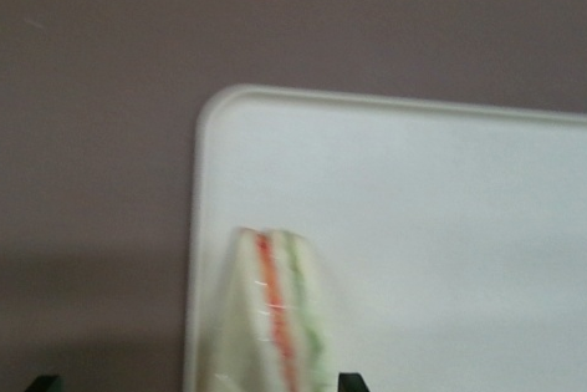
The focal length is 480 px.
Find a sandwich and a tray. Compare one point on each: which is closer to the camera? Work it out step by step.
Sandwich: pixel (272, 368), depth ≈ 31.9 cm
Tray: pixel (463, 258), depth ≈ 36.0 cm
Depths: 31.9 < 36.0
Closer: sandwich
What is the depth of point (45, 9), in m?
0.323
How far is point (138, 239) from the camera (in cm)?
32.8
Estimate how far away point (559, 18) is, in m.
0.383
